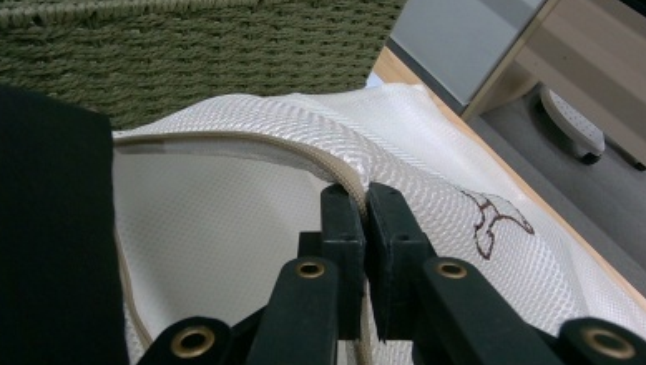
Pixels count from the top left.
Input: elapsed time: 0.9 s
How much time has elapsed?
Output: 0.9 s
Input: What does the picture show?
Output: A black gripper pinches the beige edge of a white textured fabric item beside a green woven basket.
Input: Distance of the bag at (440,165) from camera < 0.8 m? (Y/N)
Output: Y
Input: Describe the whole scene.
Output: A black two-fingered gripper is closed on the beige edge of a white textured fabric item that has a dark brown outline drawing on it. Behind it is a green woven basket, and a dark object fills the left edge. The fabric lies on a light wooden surface, with a grey floor and furniture visible at the upper right.
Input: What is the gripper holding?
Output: The beige edge of the white fabric
